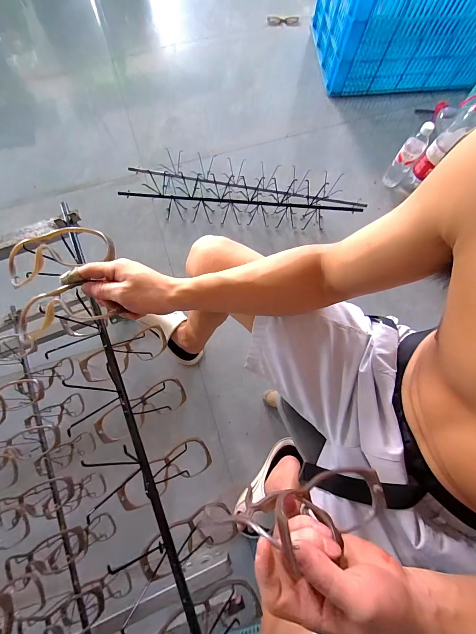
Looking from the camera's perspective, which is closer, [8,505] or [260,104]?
[8,505]

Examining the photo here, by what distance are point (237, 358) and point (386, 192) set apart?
2.526 feet

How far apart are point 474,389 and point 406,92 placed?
138.6 centimetres

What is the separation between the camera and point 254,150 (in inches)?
40.45

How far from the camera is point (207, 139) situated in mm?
1040

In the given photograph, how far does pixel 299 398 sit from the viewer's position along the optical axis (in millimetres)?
475

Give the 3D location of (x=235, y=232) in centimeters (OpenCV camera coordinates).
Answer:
(-1.0, -27.0, 95.3)

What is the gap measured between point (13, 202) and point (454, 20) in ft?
5.031

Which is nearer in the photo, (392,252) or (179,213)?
(392,252)

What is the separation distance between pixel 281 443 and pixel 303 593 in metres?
0.535

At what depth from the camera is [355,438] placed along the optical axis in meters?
0.441

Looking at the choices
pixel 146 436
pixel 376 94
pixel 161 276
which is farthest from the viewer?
pixel 376 94

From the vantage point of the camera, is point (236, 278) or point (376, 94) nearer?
point (236, 278)

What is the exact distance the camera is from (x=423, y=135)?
2.884ft

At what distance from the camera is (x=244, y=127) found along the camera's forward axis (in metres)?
1.083

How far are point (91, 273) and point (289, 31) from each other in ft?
4.858

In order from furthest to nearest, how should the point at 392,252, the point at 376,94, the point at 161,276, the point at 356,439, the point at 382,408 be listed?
1. the point at 376,94
2. the point at 356,439
3. the point at 382,408
4. the point at 161,276
5. the point at 392,252

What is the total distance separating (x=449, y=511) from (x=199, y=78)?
5.130ft

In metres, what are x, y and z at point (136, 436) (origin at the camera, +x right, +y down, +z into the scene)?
(-0.134, 0.158, 0.381)

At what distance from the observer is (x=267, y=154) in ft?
3.395

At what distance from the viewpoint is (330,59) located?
1.093 m

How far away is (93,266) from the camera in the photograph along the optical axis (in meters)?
0.344

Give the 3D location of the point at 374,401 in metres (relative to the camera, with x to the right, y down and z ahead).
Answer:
(0.189, 0.117, 0.410)
